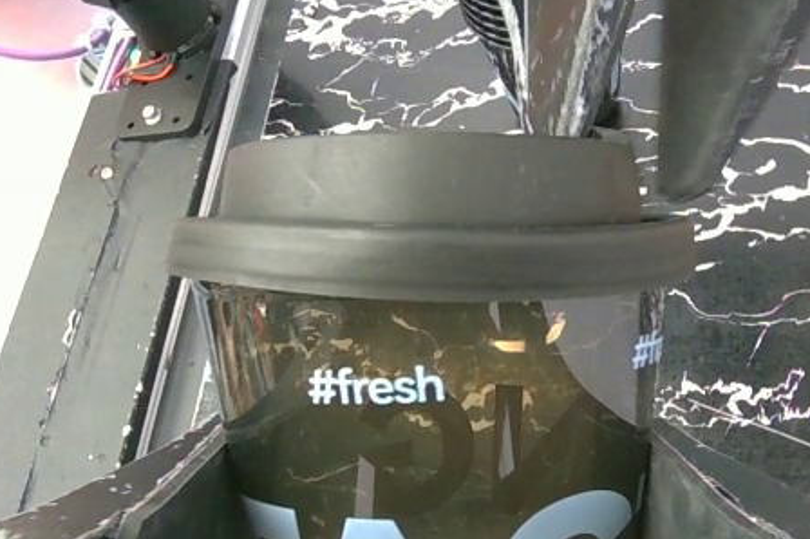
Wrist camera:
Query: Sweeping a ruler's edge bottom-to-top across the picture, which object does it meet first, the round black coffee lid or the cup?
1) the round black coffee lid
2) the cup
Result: 2
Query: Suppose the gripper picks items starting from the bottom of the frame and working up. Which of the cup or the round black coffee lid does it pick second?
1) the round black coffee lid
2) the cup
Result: 1
